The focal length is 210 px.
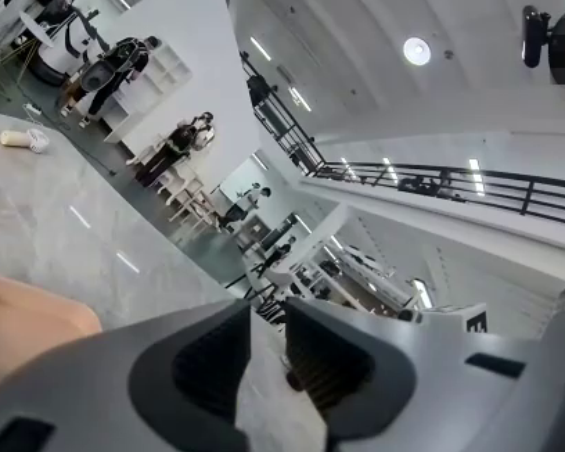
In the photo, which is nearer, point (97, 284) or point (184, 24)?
point (97, 284)

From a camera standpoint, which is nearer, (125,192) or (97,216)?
(97,216)

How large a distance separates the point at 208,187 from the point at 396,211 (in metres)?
3.41

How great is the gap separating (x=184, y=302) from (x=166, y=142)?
119.90 inches

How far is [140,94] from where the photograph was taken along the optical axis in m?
2.77

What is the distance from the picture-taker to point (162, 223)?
2600 millimetres

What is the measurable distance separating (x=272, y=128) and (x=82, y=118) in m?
4.74

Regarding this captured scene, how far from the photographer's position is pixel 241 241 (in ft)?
19.15

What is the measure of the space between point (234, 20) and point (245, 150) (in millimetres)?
5940

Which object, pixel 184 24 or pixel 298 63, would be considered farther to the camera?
pixel 298 63

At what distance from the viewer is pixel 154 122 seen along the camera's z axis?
3104mm

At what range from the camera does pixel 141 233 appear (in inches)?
21.78

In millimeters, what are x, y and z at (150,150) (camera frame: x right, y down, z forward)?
(-2231, -1240, 2983)

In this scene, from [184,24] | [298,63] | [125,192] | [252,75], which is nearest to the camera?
[125,192]

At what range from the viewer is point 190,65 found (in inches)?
117.55

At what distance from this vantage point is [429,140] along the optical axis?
4.48 meters

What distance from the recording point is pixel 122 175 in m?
2.42

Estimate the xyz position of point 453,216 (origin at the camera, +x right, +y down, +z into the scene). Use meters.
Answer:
(2.317, -0.065, 2.441)

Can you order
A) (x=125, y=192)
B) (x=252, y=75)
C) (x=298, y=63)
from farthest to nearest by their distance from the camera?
(x=298, y=63) > (x=252, y=75) > (x=125, y=192)

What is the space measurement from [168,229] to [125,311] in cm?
266.7

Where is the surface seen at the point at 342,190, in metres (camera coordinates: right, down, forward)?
(1.282, -0.732, 4.325)

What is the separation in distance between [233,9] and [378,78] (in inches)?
205.78

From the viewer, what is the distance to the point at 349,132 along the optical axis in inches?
266.51
